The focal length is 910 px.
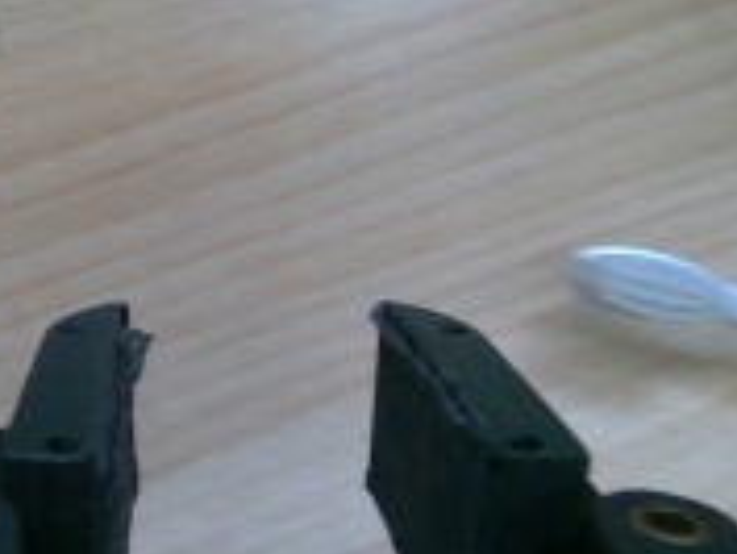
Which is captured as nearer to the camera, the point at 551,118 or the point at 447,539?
the point at 447,539

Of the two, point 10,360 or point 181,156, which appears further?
point 181,156

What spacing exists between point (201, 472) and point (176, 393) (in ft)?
0.050

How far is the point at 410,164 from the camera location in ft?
0.624

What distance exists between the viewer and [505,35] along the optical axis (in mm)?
213

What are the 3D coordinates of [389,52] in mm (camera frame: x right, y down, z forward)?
(3, -49, 207)

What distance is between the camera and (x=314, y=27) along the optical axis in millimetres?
208

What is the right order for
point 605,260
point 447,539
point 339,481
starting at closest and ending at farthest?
point 447,539 → point 339,481 → point 605,260

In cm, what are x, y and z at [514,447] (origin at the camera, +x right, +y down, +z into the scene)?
(1.2, 1.4, 7.9)

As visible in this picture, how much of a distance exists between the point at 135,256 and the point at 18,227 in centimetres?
2.5

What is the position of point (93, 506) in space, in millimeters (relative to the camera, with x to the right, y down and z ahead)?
(-23, 19, 72)

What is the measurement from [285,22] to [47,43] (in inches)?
2.12

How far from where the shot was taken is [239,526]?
144mm

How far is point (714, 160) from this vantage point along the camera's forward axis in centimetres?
19.9

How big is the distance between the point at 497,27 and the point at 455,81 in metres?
0.019

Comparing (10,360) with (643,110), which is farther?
(643,110)

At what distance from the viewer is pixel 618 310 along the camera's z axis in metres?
0.177

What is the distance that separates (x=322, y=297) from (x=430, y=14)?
0.260 feet

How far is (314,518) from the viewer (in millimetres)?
147

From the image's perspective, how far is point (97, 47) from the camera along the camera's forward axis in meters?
0.198

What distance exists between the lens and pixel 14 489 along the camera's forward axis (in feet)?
0.231

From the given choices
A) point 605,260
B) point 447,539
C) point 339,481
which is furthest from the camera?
point 605,260
